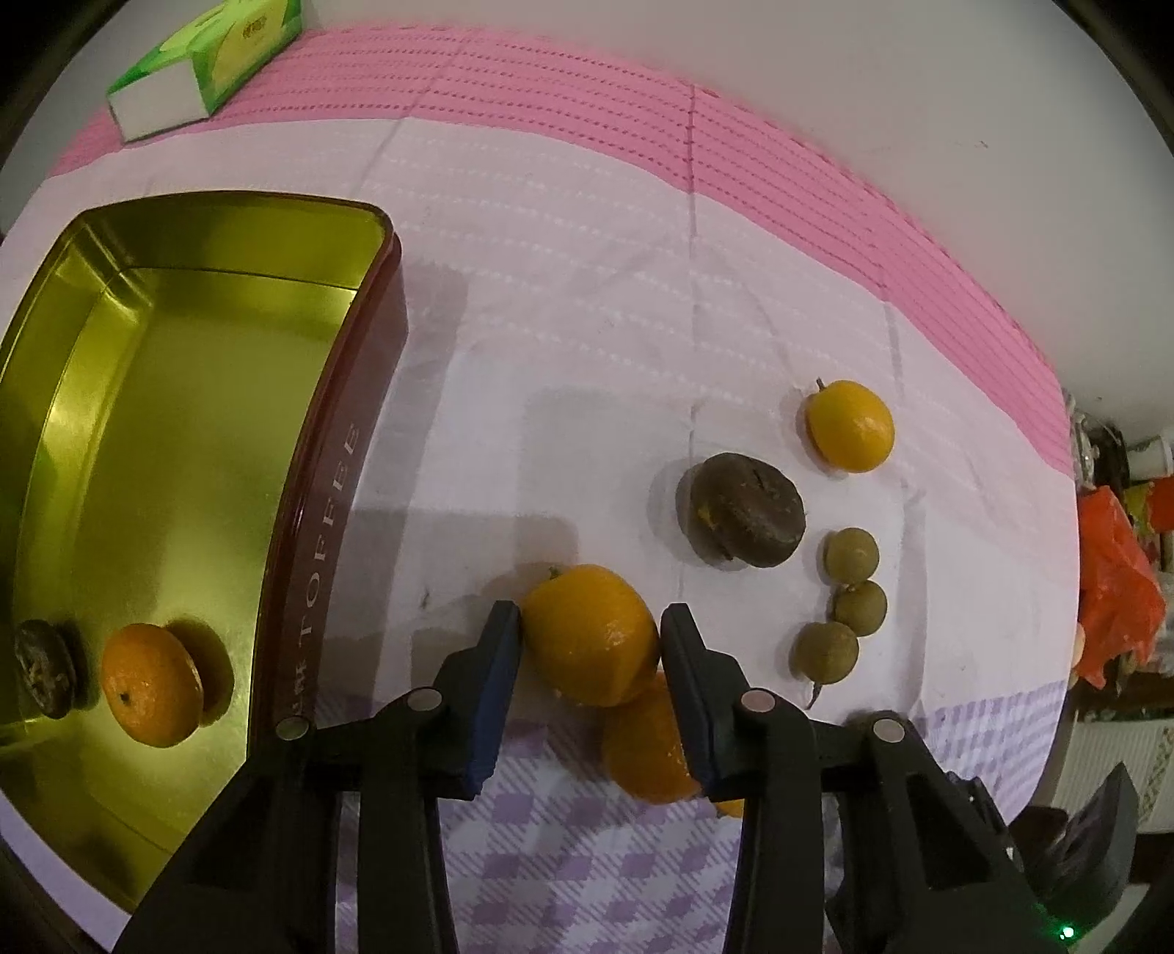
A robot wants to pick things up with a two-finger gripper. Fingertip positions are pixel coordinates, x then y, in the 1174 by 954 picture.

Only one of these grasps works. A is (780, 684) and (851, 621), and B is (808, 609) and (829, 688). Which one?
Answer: B

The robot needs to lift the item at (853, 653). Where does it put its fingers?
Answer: [[790, 596], [838, 699]]

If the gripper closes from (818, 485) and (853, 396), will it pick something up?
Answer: Yes

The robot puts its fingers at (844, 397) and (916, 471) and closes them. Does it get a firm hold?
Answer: No

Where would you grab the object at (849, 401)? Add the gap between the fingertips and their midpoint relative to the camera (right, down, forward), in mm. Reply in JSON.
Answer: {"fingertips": [[776, 386], [882, 489]], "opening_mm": 75, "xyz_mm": [107, -24, 175]}

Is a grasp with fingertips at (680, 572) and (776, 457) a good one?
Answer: Yes

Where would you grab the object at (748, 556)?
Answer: [[708, 428], [748, 600]]

